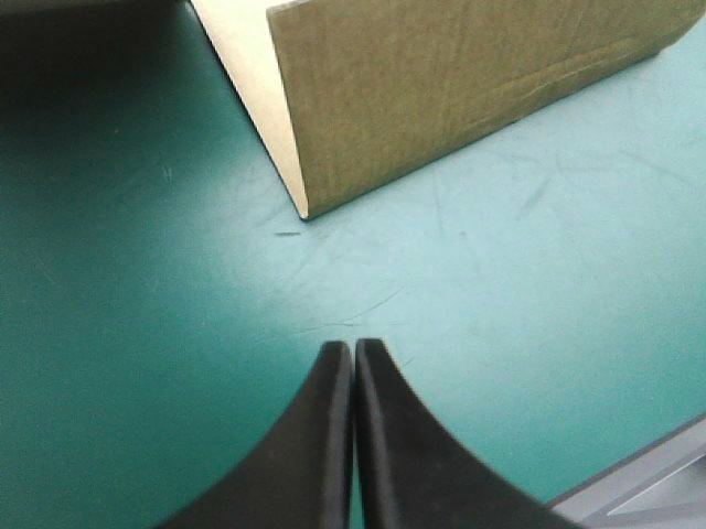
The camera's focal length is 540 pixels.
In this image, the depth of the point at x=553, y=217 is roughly 0.22 meters.
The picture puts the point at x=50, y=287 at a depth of 0.20 meters.
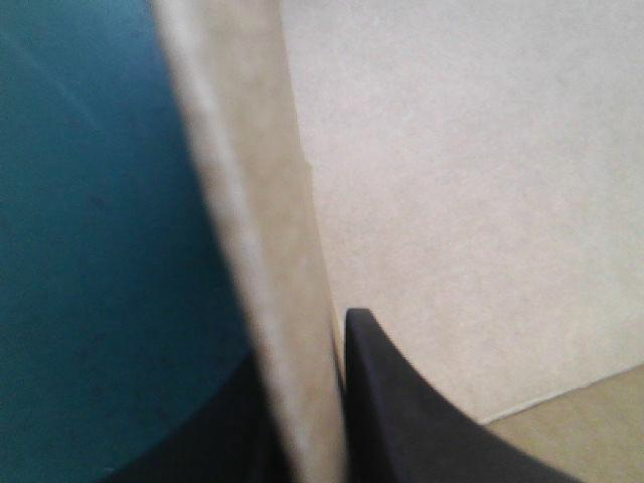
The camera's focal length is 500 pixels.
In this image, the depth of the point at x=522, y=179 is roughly 0.17 meters.
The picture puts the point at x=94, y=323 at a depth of 0.17 meters.
